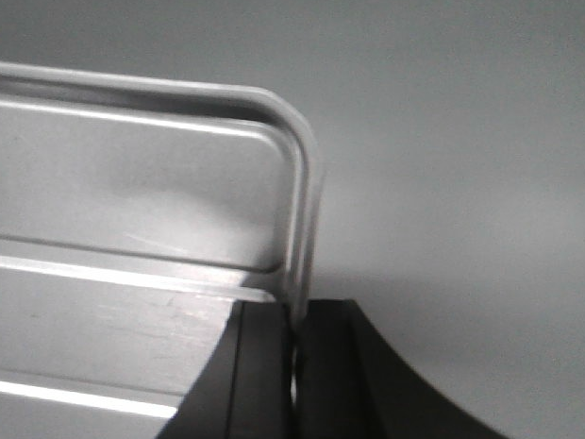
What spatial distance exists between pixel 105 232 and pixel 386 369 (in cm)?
8.9

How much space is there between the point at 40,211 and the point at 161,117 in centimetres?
4.6

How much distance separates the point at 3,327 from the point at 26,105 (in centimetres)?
6.9

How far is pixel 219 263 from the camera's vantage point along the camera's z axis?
0.438 ft

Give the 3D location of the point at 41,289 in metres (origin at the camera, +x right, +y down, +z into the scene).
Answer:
(-0.074, 0.021, 0.140)

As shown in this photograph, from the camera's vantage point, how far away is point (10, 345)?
0.482ft

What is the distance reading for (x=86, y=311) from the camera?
0.141m

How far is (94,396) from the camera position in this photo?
15.1 cm

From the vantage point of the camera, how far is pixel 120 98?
0.122 metres

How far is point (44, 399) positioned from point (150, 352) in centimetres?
4.0

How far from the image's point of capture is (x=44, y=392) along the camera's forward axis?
0.495 ft

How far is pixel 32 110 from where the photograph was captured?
0.126m

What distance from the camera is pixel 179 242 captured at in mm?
133

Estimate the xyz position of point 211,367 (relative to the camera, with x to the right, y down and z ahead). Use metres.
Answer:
(-0.015, 0.027, 0.087)

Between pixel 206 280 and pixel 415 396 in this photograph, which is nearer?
pixel 415 396

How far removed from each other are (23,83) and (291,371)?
0.100m

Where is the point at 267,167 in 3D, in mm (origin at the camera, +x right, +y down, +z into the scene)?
(-7, -14, 123)

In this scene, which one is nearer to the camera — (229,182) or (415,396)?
(415,396)

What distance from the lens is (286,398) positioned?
0.257 feet
